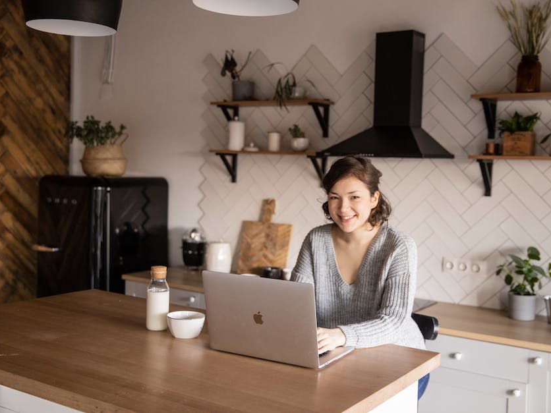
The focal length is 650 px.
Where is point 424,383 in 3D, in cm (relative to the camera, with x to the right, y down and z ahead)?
(57, 67, 248)

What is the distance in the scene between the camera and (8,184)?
458cm

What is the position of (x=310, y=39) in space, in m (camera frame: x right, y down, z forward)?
(0.21, -1.00, 3.92)

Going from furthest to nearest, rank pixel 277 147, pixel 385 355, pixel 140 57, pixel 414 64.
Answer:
pixel 140 57 → pixel 277 147 → pixel 414 64 → pixel 385 355

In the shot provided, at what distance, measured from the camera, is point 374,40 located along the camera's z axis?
12.0 feet

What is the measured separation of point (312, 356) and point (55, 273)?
295cm

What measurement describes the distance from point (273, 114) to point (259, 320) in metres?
2.39

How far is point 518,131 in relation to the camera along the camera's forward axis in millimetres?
3149

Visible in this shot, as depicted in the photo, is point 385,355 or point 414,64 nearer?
point 385,355

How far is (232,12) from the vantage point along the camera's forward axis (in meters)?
2.08

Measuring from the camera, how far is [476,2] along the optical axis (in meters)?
3.34

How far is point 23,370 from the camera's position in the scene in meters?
1.76

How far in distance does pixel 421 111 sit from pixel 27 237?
296 centimetres

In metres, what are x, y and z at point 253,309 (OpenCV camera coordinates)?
(-0.06, 0.30, 1.90)

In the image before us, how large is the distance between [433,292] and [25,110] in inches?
122

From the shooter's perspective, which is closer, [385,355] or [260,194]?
[385,355]

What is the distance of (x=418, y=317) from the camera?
2.62 metres

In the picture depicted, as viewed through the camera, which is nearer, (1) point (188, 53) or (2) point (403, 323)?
(2) point (403, 323)

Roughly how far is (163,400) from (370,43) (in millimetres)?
2657

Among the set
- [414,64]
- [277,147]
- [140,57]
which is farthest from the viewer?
[140,57]

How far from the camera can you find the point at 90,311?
2452 mm

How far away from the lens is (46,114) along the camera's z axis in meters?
4.83

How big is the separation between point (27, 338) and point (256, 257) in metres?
2.17
